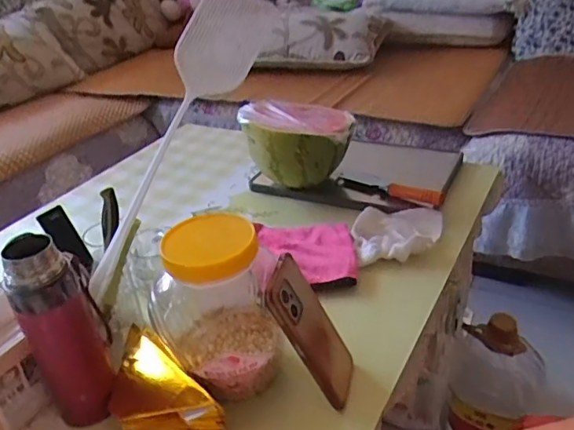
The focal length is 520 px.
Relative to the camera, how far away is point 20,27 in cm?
190.1

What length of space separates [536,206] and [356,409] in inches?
31.10

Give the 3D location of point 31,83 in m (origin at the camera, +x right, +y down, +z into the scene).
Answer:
(-0.875, -0.450, 1.792)

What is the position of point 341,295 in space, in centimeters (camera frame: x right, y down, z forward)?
(7.3, 10.7, 69.8)

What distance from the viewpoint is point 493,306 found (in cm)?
133.1

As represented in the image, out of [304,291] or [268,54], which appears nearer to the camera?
[304,291]

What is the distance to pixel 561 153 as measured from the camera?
3.650ft

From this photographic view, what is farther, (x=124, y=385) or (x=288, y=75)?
(x=288, y=75)

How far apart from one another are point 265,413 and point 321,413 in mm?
60

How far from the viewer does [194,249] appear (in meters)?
0.513

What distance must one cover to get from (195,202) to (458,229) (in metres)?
0.461

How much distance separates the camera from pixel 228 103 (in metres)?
1.617

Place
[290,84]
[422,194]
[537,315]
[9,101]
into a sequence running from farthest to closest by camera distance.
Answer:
[290,84] > [9,101] > [537,315] > [422,194]

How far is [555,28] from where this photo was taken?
1.683m

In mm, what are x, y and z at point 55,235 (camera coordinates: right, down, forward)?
(-295, 25, 667)

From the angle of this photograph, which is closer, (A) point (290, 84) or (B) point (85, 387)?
(B) point (85, 387)

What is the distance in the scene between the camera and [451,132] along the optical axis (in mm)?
1268

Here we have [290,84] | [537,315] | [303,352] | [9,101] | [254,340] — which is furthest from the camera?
[290,84]

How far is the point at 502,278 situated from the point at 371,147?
0.664 meters

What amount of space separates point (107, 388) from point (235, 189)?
48.5 centimetres

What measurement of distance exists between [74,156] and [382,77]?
0.931 m

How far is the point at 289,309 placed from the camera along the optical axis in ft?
1.649

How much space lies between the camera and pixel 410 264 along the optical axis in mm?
740
